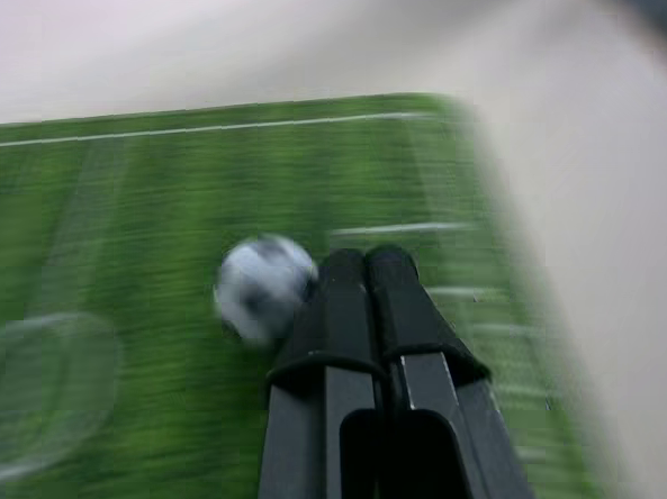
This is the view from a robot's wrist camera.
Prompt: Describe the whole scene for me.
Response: A black gripper reaches over a green mat marked with white lines like a sports field. A blurry black and white ball sits just to the left of the gripper's tips. The surface around the mat is pale and plain.

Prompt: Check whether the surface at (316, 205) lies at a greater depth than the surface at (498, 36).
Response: no

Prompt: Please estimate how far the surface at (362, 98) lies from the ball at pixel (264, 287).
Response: 100 mm

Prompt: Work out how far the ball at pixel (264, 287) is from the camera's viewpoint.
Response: 95 mm

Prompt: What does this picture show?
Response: It shows a dark gripper next to a small soccer ball on a green mat with white field markings.

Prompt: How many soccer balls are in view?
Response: There is one soccer ball in view.

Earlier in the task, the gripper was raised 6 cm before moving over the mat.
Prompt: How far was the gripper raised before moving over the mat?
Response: 6 cm

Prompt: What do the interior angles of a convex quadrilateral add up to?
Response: They add up to 360 degrees.

